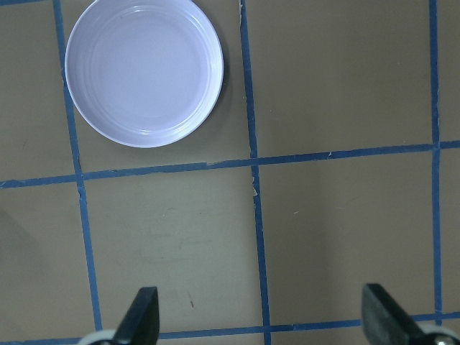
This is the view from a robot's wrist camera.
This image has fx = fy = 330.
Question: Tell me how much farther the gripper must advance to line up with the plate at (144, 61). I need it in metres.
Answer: around 0.300 metres

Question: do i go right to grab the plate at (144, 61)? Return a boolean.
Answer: false

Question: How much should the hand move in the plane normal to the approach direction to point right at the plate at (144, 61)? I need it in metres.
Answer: left: 0.130 metres / up: 0.173 metres

